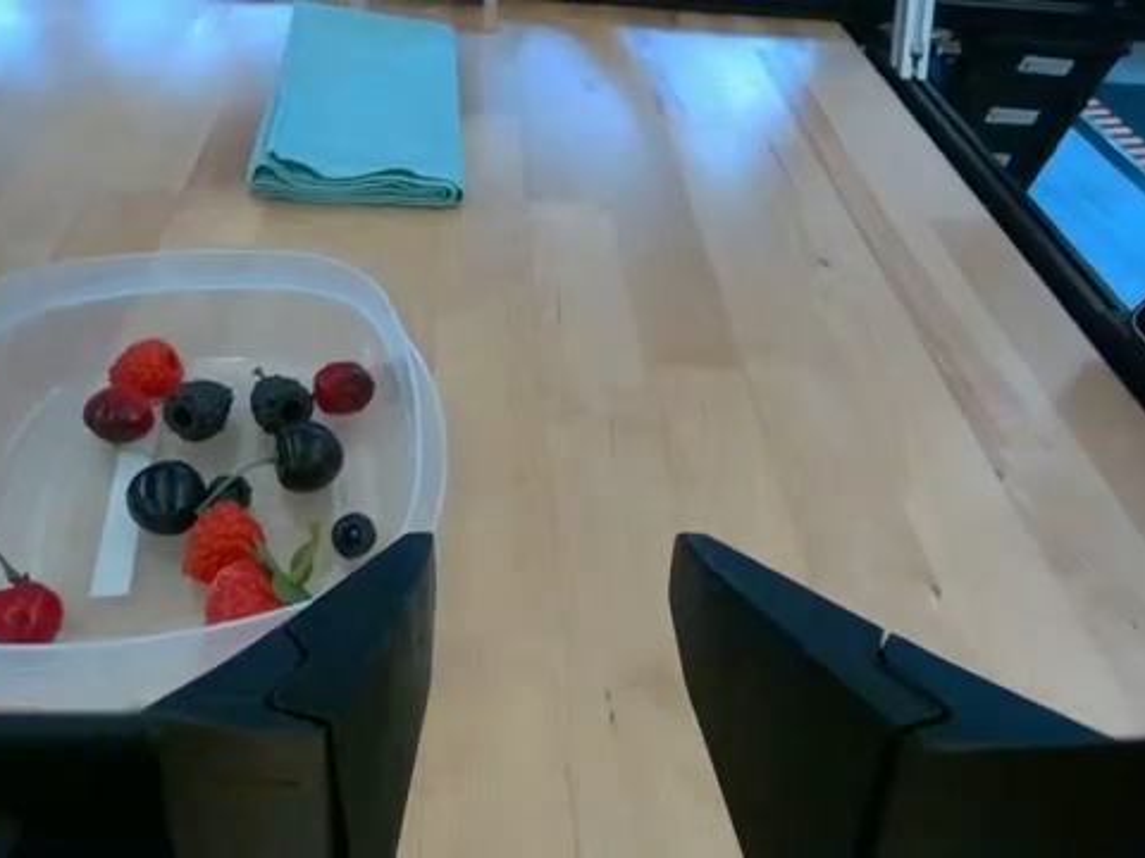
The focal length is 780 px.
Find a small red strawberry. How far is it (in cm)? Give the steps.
Location: (339, 384)
Edges: (313, 388), (373, 388)
Span in the image = 373 - 313 = 60 px
True span ≈ 2.3 cm
Distance = focal length · true span / span in the image = 780 · 2.3 / 60 = 29.9 cm
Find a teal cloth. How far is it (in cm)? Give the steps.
Location: (356, 144)
Edges: (270, 103), (458, 108)
Span in the image = √((458 - 270)² + (108 - 103)²) = 188 px
True span ≈ 11.1 cm
Distance = focal length · true span / span in the image = 780 · 11.1 / 188 = 46.1 cm
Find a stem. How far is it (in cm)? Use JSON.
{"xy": [17, 575], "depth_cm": 24.6}
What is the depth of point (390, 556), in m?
0.097
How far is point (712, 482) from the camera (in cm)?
30.5
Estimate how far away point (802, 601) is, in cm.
8.3
